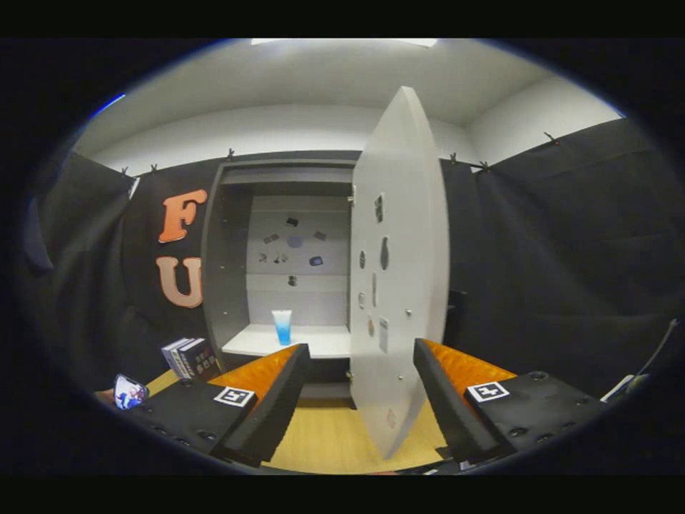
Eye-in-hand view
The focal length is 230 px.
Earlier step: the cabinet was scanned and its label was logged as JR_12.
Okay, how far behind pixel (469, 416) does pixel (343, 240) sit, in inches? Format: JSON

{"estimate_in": 31.7}

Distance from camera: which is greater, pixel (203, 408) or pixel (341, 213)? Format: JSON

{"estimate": "pixel (341, 213)"}

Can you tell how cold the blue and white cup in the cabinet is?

No, I can't tell its temperature from a photo.

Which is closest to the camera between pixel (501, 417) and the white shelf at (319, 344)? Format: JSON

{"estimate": "pixel (501, 417)"}

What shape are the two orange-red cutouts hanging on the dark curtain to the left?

They are shaped like the letters F and U.

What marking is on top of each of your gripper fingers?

A black and white square marker

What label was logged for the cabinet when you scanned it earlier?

The cabinet's label was logged as JR_12.

